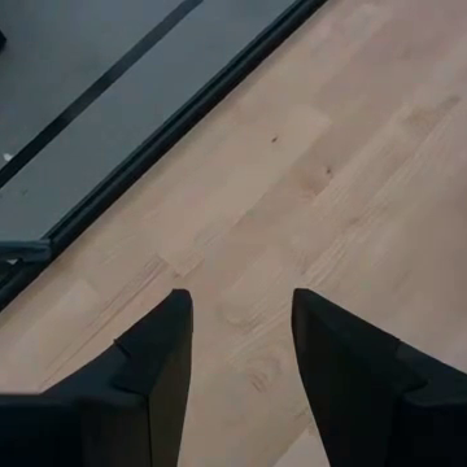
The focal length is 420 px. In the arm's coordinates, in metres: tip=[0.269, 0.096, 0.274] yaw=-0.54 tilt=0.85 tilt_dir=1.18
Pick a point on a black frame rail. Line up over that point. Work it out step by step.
Black frame rail: pixel (11, 254)
Spot straight below the gripper: (278, 414)
Error right in the picture ~ -0.265 m
Error up in the picture ~ 0.158 m
Picture right, in the arm's axes = (cos(yaw), sin(yaw)) = (cos(-0.54), sin(-0.54)) = (0.858, -0.514)
Picture up, in the arm's axes = (-sin(yaw), cos(yaw)) = (0.514, 0.858)
Move = error right * picture right + error up * picture up = -0.265 * (0.858, -0.514) + 0.158 * (0.514, 0.858) = (-0.146, 0.272) m
Goal = tip + move = (0.269, 0.096) + (-0.146, 0.272) = (0.123, 0.368) m
Length of the move = sqrt((-0.146)**2 + 0.272**2) = 0.309 m
Lined up before moving (within 0.02 m)? 0.309 >= 0.02, so no
